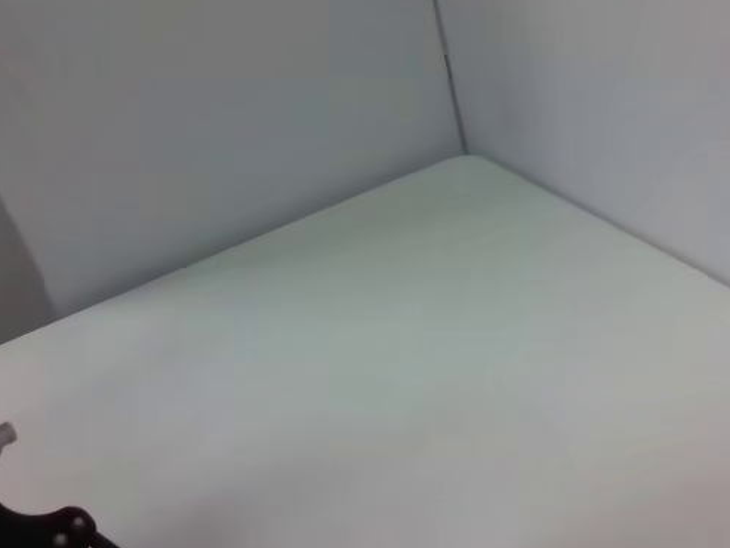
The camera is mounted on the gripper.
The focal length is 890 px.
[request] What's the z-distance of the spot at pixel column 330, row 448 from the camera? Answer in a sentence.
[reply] Along the camera's viewing axis, the spot at pixel column 330, row 448 is 52 cm out.
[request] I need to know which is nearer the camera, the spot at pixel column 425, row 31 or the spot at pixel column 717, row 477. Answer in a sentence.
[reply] Measured from the camera, the closer of the spot at pixel column 425, row 31 and the spot at pixel column 717, row 477 is the spot at pixel column 717, row 477.
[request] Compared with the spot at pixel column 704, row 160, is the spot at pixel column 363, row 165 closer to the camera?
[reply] nope
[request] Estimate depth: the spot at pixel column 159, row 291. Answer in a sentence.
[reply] Looking through the camera, the spot at pixel column 159, row 291 is about 74 cm away.
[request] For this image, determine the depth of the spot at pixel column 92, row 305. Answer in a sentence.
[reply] From where the picture was taken, the spot at pixel column 92, row 305 is about 76 cm away.
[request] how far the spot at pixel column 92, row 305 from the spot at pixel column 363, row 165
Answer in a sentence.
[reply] A straight line from the spot at pixel column 92, row 305 to the spot at pixel column 363, row 165 would be 27 cm long.
